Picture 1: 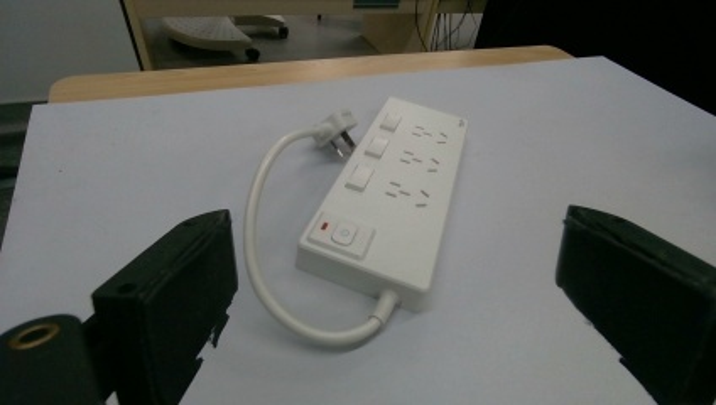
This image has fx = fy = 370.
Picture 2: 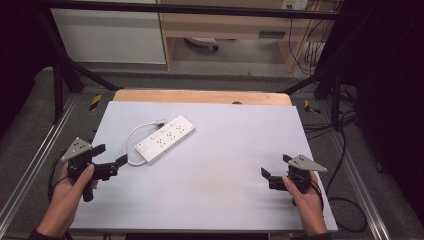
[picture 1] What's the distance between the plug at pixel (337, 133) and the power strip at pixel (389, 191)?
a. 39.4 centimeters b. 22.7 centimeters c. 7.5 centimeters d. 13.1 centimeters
c
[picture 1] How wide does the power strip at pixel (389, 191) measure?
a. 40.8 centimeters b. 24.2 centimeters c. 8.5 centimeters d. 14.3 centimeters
c
